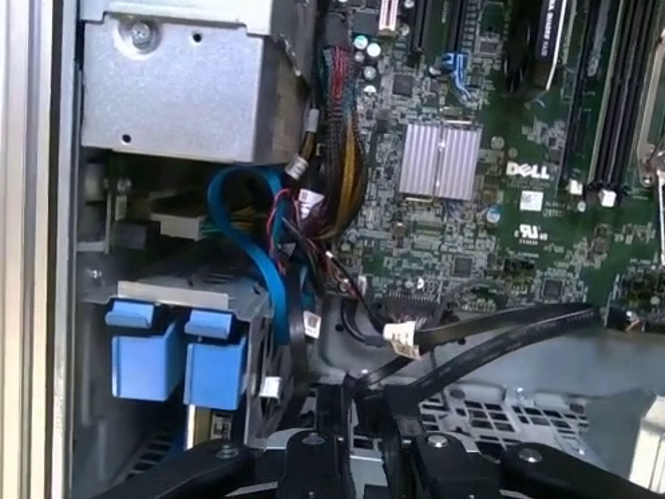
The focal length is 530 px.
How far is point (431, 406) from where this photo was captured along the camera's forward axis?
0.34 m

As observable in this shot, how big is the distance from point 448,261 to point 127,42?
22.4cm

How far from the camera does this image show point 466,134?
0.31 metres

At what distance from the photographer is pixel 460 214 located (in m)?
0.33

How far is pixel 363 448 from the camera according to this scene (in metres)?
0.28

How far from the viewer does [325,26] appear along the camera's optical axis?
25.0cm

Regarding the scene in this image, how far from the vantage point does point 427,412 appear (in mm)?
328

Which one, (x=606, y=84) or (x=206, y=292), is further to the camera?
(x=606, y=84)

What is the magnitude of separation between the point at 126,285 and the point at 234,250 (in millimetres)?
74

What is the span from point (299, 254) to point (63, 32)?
0.456ft

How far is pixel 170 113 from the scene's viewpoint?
181 mm

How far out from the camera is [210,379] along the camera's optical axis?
20.7 centimetres

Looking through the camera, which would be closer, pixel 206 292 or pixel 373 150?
pixel 206 292

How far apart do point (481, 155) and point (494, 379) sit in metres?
0.15

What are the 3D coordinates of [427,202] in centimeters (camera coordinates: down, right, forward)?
(-2.9, 5.8, 32.5)

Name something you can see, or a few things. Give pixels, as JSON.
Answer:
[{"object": "blue wire", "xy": [273, 272]}, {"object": "black wire", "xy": [482, 355]}]

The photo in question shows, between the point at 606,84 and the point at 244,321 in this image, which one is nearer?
the point at 244,321

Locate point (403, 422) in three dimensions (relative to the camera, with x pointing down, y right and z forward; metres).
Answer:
(0.044, 0.018, 0.134)
